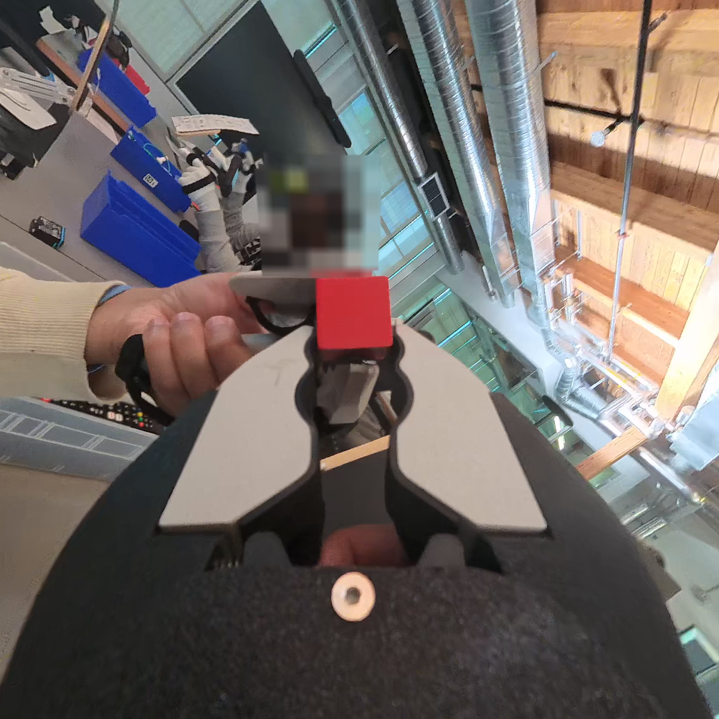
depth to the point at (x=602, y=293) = 3992 millimetres
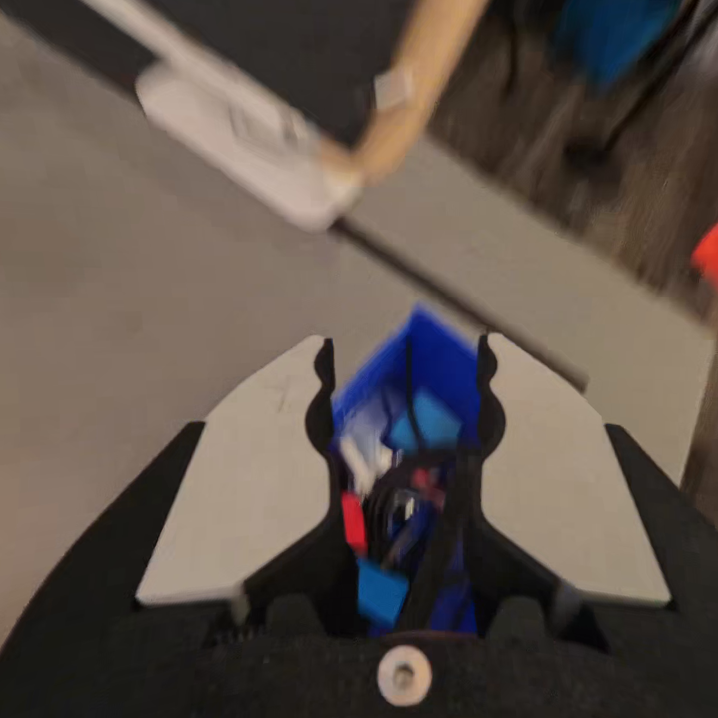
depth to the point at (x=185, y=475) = 83 millimetres
